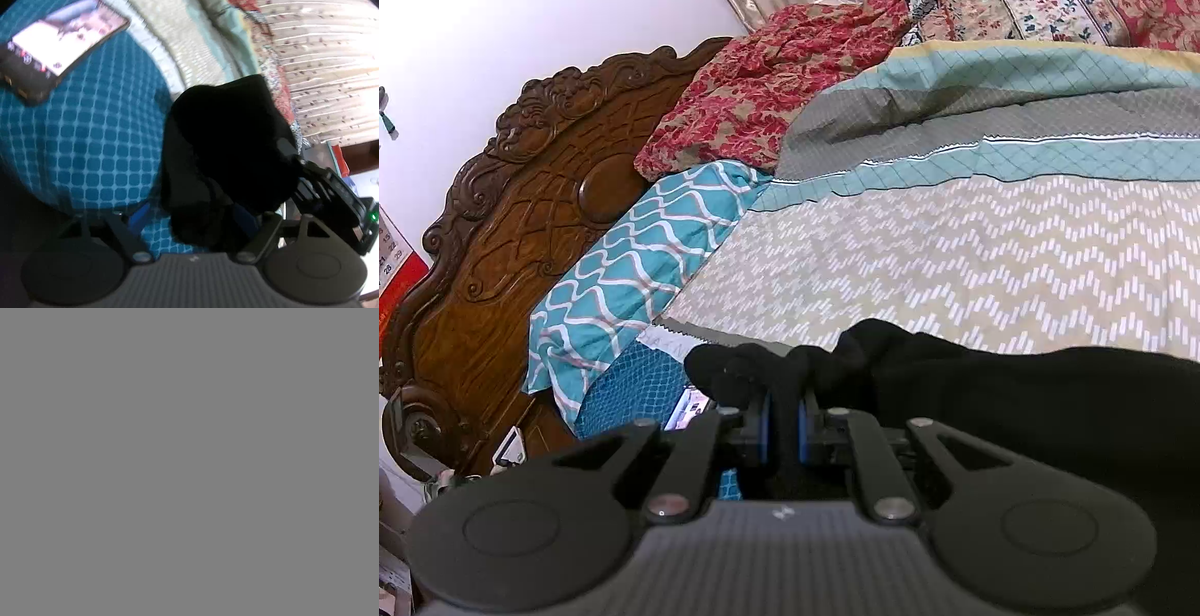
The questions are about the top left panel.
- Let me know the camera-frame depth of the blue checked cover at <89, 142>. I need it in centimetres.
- approx. 11.0 centimetres
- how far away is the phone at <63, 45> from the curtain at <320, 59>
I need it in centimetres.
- approx. 157.9 centimetres
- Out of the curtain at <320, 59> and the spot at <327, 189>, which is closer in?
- the spot at <327, 189>
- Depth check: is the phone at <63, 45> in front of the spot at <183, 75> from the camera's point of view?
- yes
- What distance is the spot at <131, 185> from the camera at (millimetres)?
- approx. 134 millimetres
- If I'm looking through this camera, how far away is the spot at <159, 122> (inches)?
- approx. 6.9 inches
